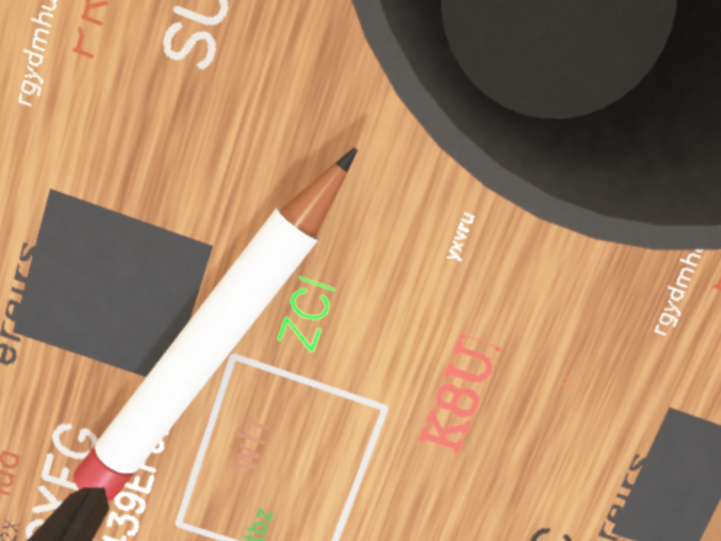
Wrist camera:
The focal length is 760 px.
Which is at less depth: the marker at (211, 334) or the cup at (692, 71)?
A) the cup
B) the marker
A) the cup
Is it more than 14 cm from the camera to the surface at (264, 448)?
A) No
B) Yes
B) Yes
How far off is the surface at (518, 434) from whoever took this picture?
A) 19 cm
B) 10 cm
A) 19 cm
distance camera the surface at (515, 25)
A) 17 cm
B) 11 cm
A) 17 cm
